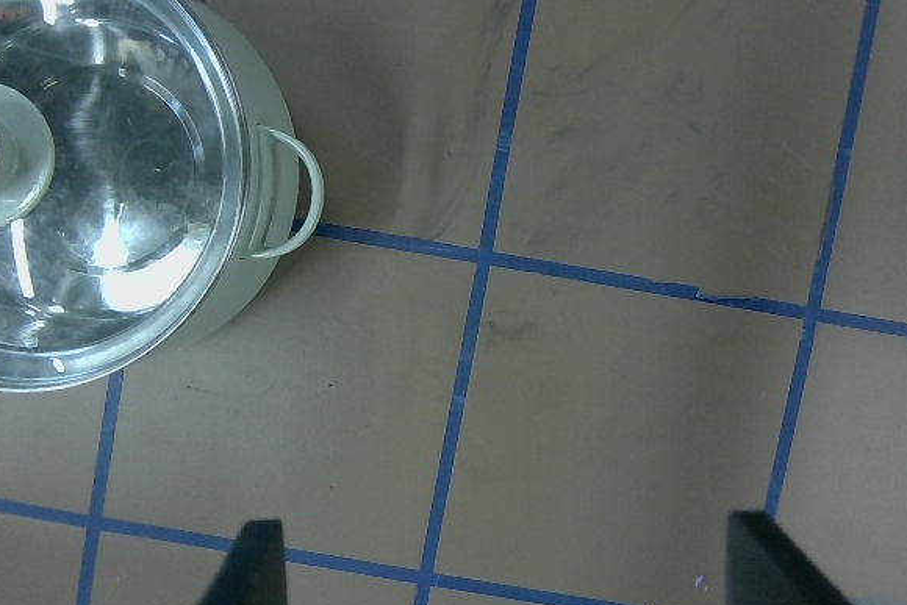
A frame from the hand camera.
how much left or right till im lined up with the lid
18.9 centimetres left.
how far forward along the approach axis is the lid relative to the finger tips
23.2 centimetres.
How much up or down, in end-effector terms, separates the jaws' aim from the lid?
7.1 centimetres up.
